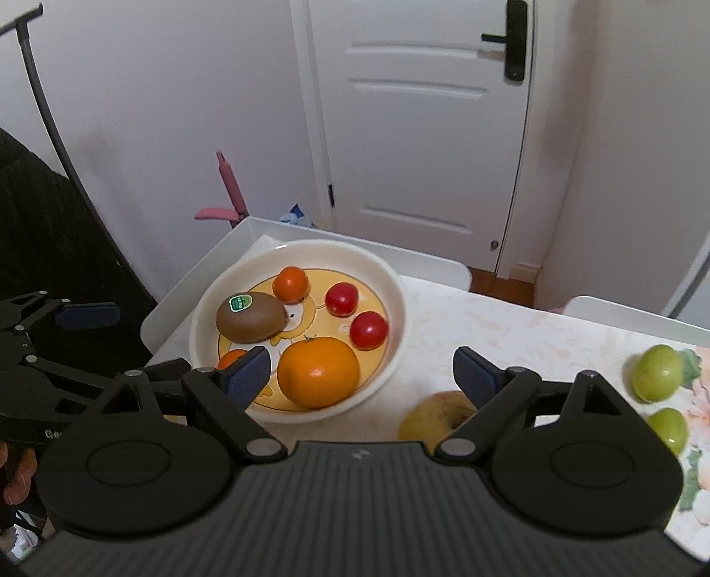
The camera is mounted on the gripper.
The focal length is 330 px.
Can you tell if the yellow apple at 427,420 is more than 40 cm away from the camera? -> no
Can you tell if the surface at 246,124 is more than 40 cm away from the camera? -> yes
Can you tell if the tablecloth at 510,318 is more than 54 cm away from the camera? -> no
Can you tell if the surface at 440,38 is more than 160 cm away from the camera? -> no
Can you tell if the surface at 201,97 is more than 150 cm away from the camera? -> no
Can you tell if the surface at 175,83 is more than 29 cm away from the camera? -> yes
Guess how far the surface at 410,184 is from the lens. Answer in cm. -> 126.4 cm
